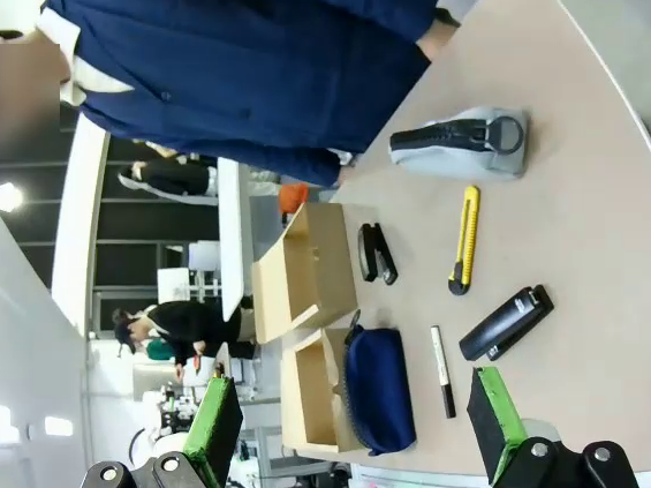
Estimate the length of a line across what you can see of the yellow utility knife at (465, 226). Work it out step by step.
Physical span ≈ 14.7 cm
Opposite edges: (457, 295), (471, 186)
Span in pixels = √((471 − 457)² + (295 − 186)²) = 110 px
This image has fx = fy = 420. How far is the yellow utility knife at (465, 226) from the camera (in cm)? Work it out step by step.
Depth = focal length × physical span ÷ span in pixels = 420 × 14.7 ÷ 110 = 56.1 cm
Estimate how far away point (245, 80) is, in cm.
64.1
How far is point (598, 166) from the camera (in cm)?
34.6
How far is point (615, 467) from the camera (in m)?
0.077
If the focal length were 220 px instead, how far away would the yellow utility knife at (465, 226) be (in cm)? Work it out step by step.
Depth = focal length × physical span ÷ span in pixels = 220 × 14.7 ÷ 110 = 29.4 cm
